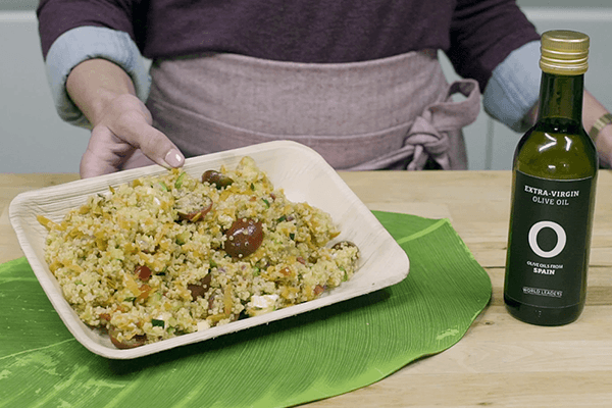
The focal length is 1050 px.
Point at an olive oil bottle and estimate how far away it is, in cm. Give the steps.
Position in the image: (553, 194)
Opposite edges: (543, 324), (567, 31)
Size in pixels = sqrt((567 - 543)^2 + (324 - 31)^2) = 294 px
True size: about 20.6 cm
Depth = focal length * true size / size in pixels = 1050 * 20.6 / 294 = 73.6 cm
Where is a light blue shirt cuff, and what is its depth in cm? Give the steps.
Position in the image: (89, 50)
Opposite edges: (48, 81), (137, 47)
Size in pixels = sqrt((137 - 48)^2 + (81 - 47)^2) = 95 px
True size: about 9.1 cm
Depth = focal length * true size / size in pixels = 1050 * 9.1 / 95 = 100.6 cm
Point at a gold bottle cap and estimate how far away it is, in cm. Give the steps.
Position in the image: (564, 52)
Opposite edges: (541, 49), (588, 55)
Size in pixels = sqrt((588 - 541)^2 + (55 - 49)^2) = 47 px
True size: about 3.1 cm
Depth = focal length * true size / size in pixels = 1050 * 3.1 / 47 = 69.3 cm
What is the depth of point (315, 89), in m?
1.065
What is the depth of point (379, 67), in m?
1.081
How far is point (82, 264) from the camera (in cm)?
76.1
